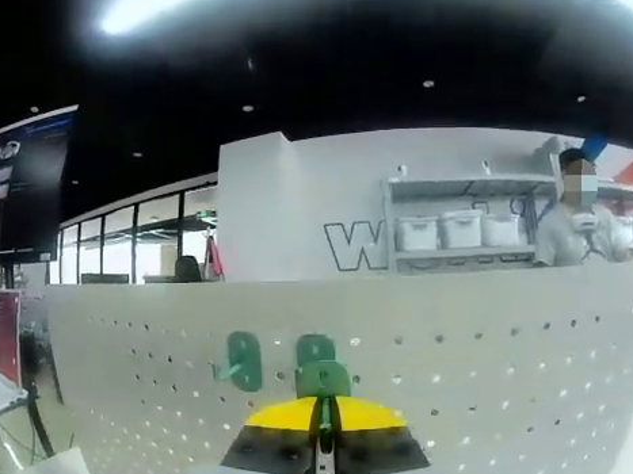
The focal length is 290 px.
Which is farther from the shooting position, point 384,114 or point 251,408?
point 384,114

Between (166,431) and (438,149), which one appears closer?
(166,431)

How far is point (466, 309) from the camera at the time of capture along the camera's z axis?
152 mm

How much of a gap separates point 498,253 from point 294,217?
6.176 feet

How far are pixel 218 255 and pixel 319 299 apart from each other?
2.770m

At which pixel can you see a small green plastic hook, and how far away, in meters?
(324,378), 0.119 meters

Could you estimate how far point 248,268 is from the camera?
2719mm

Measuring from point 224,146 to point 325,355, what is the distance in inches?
126.35

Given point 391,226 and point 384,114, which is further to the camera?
point 384,114

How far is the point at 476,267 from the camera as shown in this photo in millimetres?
2325

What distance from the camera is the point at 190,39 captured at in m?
1.598

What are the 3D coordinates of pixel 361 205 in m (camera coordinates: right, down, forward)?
(0.432, -0.311, 2.750)

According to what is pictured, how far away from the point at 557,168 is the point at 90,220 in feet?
24.255

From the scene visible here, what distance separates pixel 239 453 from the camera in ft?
0.186

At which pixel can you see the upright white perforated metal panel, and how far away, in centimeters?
[480,378], 14.3 centimeters

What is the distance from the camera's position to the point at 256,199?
110.21 inches

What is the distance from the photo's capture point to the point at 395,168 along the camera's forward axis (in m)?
2.706

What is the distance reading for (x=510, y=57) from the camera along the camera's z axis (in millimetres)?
1600

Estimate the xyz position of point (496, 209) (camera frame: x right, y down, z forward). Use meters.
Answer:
(1.749, -0.309, 2.398)
